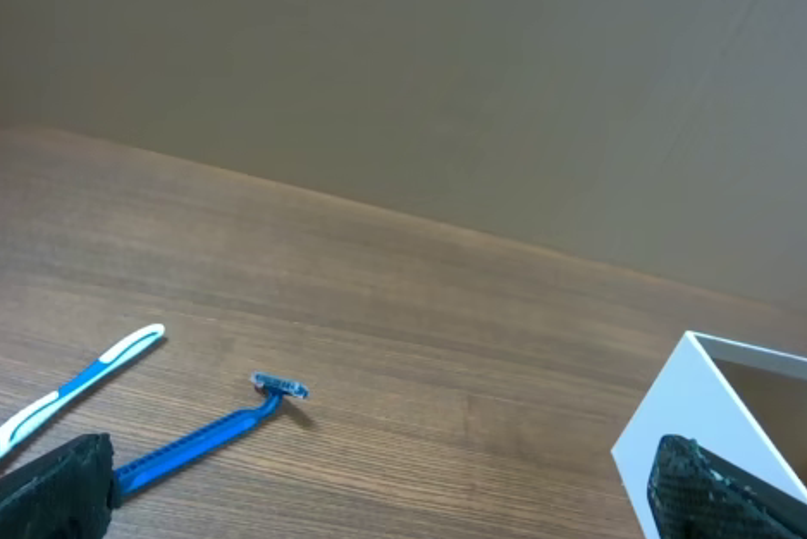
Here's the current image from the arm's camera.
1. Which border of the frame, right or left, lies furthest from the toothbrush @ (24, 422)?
right
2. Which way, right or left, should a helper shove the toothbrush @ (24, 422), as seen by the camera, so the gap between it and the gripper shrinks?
right
